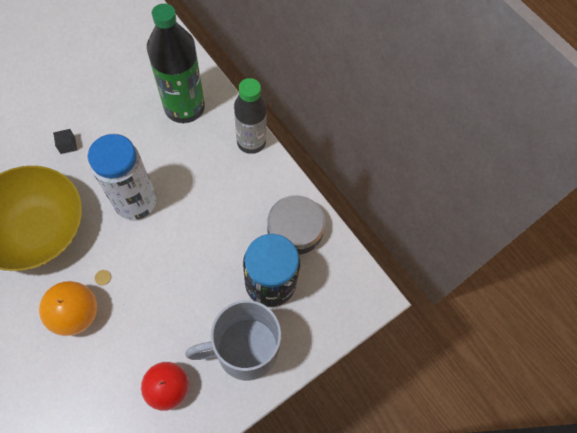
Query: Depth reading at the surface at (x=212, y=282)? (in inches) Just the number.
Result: 31.4
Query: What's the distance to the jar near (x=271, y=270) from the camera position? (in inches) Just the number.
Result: 27.3
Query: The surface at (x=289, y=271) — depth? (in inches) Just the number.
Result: 27.3
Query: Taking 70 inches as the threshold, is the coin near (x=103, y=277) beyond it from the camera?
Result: no
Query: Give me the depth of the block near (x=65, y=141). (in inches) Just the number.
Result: 33.3
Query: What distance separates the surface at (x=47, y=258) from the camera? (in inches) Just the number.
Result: 30.6
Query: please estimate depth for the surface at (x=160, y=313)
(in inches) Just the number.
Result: 30.6
